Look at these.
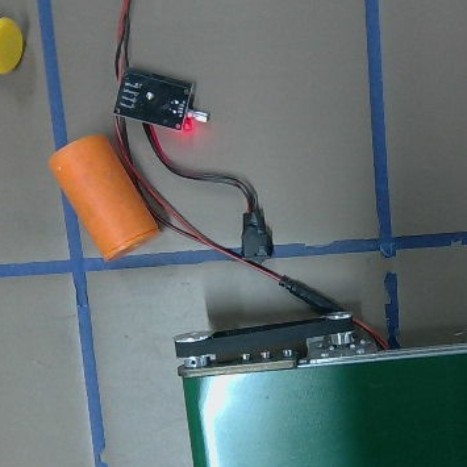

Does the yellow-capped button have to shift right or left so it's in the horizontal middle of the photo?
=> right
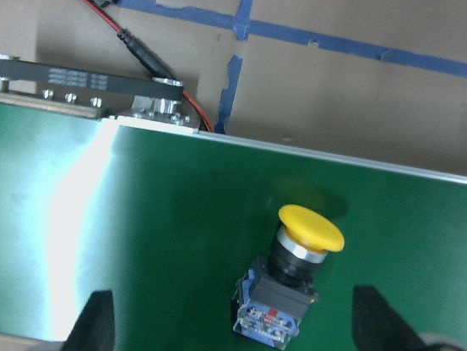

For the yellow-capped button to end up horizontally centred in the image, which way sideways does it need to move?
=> left
